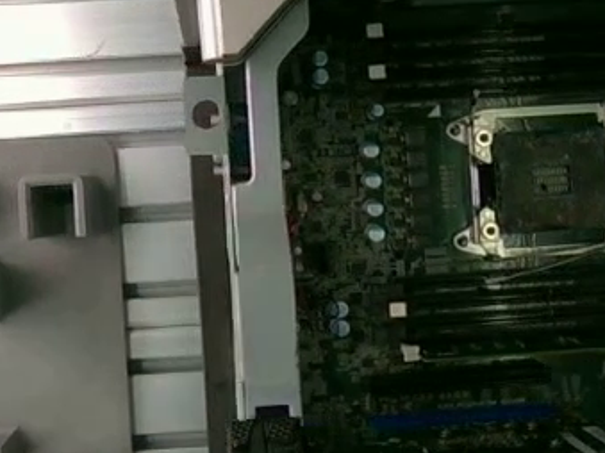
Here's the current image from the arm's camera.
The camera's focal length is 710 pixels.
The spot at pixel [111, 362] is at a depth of 364 millimeters.
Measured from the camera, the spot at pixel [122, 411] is 366 millimeters away.
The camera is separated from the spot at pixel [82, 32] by 358 millimeters.
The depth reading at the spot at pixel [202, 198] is 353 millimeters.
